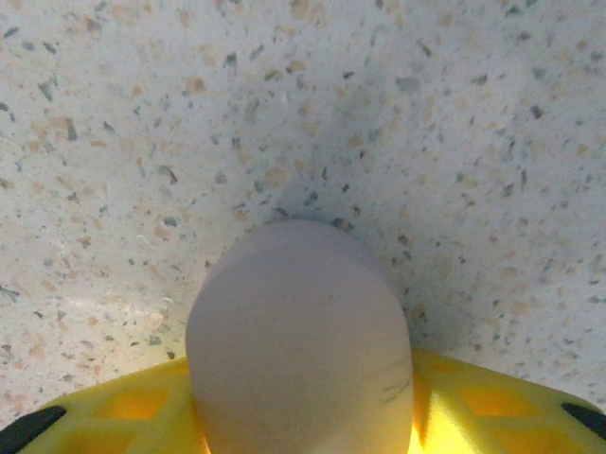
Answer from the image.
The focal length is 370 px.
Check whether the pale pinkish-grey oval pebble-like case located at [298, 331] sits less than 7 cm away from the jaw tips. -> yes
